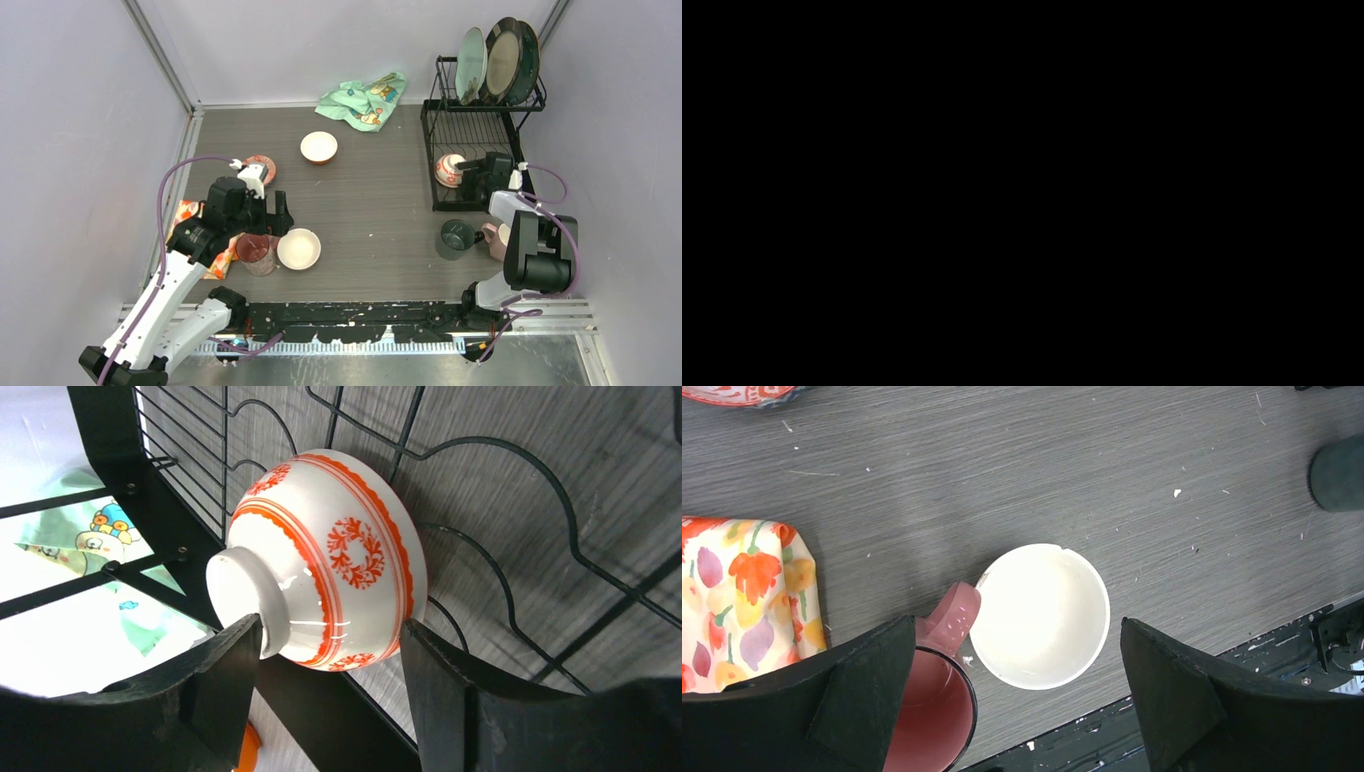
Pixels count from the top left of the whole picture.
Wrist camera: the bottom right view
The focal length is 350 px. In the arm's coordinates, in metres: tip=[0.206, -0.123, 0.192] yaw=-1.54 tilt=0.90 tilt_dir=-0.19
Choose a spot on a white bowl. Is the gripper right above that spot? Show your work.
White bowl: at (1041, 615)
Going straight down, the gripper lands at: (969, 600)
Gap right in the image ≈ 0.065 m
Gap up in the image ≈ -0.015 m
Image right, in the arm's axes = (cos(yaw), sin(yaw)) = (cos(-1.54), sin(-1.54)) = (0.031, -1.000)
Image up, in the arm's axes = (-sin(yaw), cos(yaw)) = (1.000, 0.031)
Move = gap right × image right + gap up × image up = 0.065 × (0.031, -1.000) + (-0.015) × (1.000, 0.031) = (-0.013, -0.065) m
Goal = tip + move = (0.206, -0.123) + (-0.013, -0.065) = (0.193, -0.188) m
Length of the move = √((-0.013)² + (-0.065)²) = 0.066 m
Lined up (within 0.02 m)? 0.066 ≥ 0.02, so no
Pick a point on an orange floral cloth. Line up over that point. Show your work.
Orange floral cloth: at (738, 602)
Going straight down, the gripper lands at: (969, 600)
Gap right in the image ≈ -0.160 m
Gap up in the image ≈ 0.003 m
Image right, in the arm's axes = (cos(yaw), sin(yaw)) = (cos(-1.54), sin(-1.54)) = (0.031, -1.000)
Image up, in the arm's axes = (-sin(yaw), cos(yaw)) = (1.000, 0.031)
Move = gap right × image right + gap up × image up = -0.160 × (0.031, -1.000) + 0.003 × (1.000, 0.031) = (-0.002, 0.160) m
Goal = tip + move = (0.206, -0.123) + (-0.002, 0.160) = (0.204, 0.037) m
Length of the move = √((-0.002)² + 0.160²) = 0.160 m
Lined up already (within 0.02 m)? 0.160 ≥ 0.02, so no
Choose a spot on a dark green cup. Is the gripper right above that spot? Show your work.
Dark green cup: at (1339, 473)
Going straight down, the gripper lands at: (969, 600)
Gap right in the image ≈ 0.402 m
Gap up in the image ≈ 0.136 m
Image right, in the arm's axes = (cos(yaw), sin(yaw)) = (cos(-1.54), sin(-1.54)) = (0.031, -1.000)
Image up, in the arm's axes = (-sin(yaw), cos(yaw)) = (1.000, 0.031)
Move = gap right × image right + gap up × image up = 0.402 × (0.031, -1.000) + 0.136 × (1.000, 0.031) = (0.148, -0.398) m
Goal = tip + move = (0.206, -0.123) + (0.148, -0.398) = (0.354, -0.521) m
Length of the move = √(0.148² + (-0.398)²) = 0.425 m
Lined up (within 0.02 m)? 0.425 ≥ 0.02, so no
